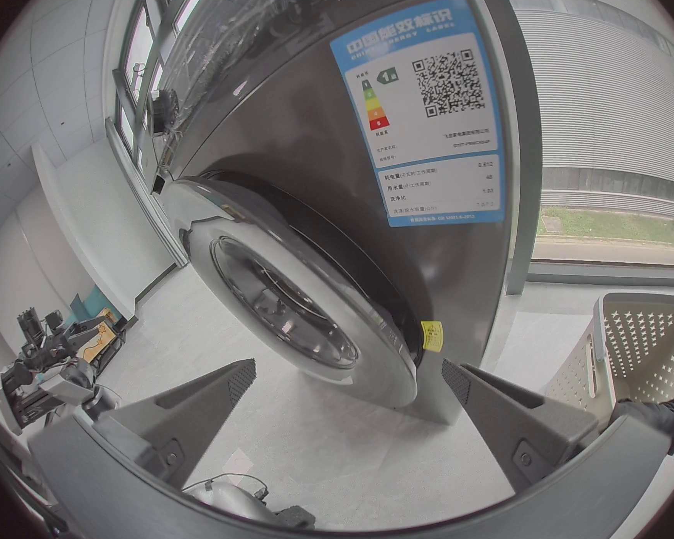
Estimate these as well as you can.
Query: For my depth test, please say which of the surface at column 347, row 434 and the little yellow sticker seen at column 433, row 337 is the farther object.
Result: The surface at column 347, row 434.
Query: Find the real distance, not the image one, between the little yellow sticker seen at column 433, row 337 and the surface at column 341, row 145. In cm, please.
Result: The distance is about 18.1 centimeters.
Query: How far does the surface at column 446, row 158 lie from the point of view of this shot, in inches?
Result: Depth: 3.2 inches.
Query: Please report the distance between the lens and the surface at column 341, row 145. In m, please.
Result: Roughly 0.101 meters.
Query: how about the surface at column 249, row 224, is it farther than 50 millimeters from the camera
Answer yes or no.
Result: Yes
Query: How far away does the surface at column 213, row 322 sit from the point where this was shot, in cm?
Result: 125.2 centimeters from the camera.
